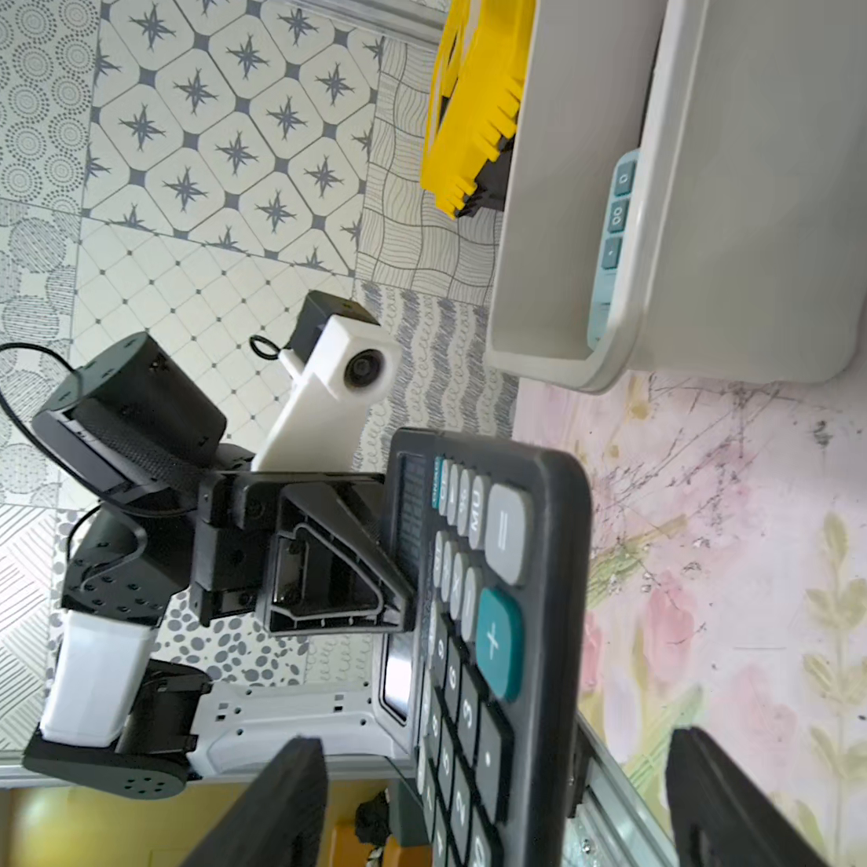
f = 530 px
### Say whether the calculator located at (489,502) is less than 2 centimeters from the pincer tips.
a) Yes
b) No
b) No

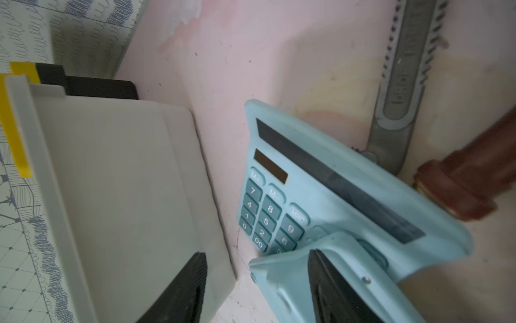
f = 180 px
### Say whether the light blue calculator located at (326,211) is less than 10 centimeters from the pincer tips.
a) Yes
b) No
a) Yes

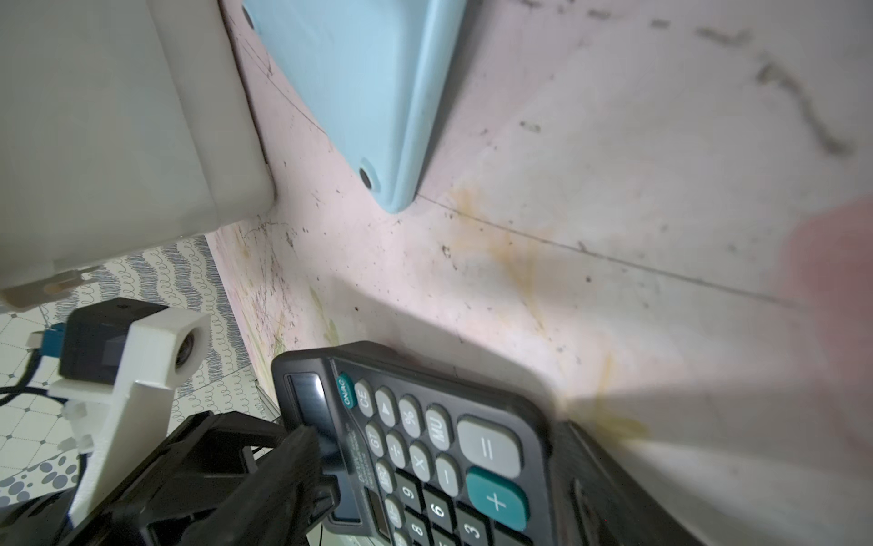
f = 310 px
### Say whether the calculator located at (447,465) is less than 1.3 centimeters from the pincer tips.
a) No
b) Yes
a) No

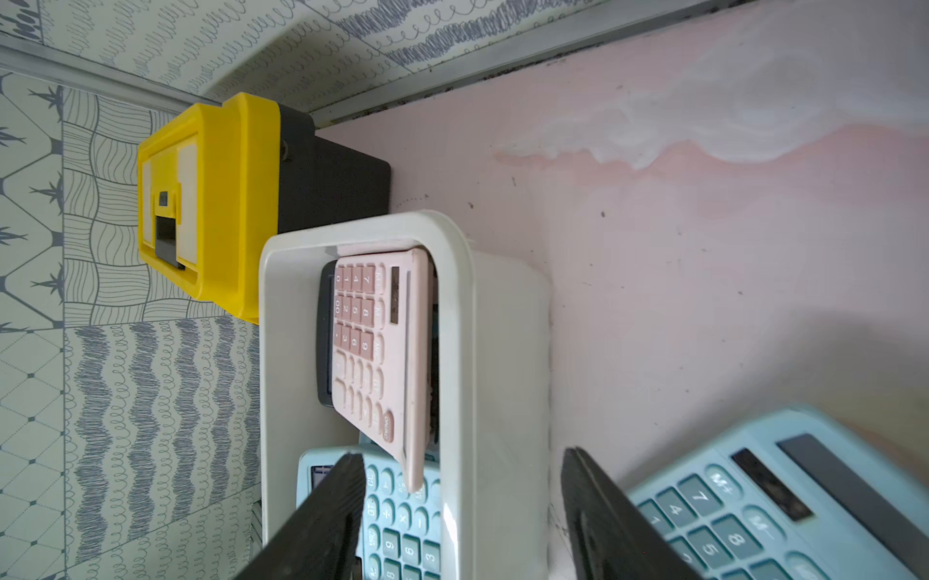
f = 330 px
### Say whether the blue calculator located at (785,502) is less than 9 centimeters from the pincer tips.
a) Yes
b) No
b) No

